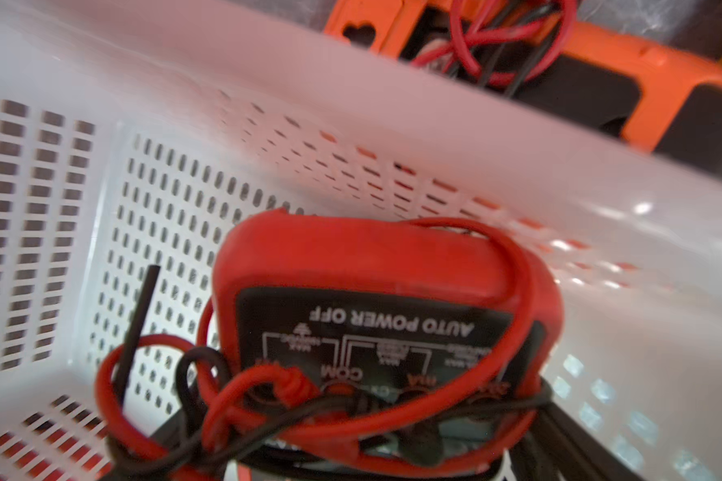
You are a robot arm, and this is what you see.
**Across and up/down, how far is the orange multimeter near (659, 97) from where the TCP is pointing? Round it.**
Right by 9 centimetres, then up by 9 centimetres

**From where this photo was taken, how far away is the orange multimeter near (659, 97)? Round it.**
About 8 centimetres

